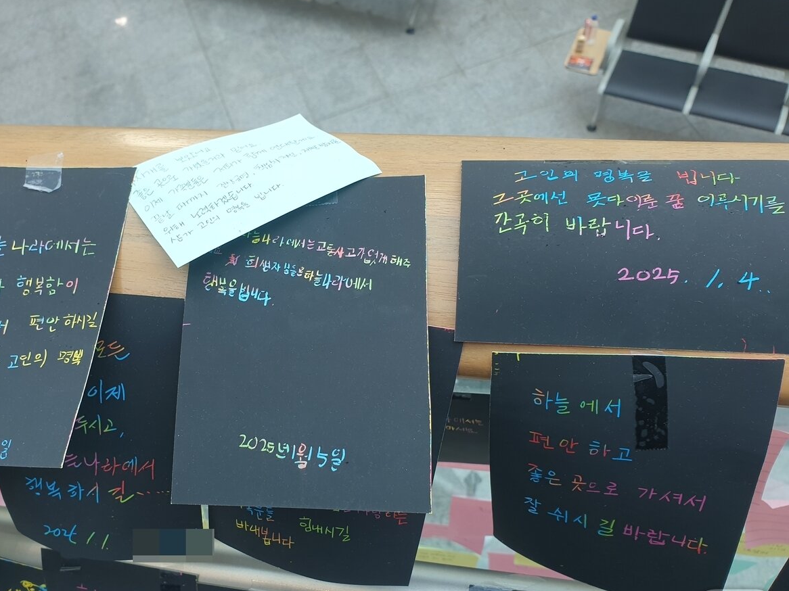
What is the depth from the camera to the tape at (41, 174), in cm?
36.5
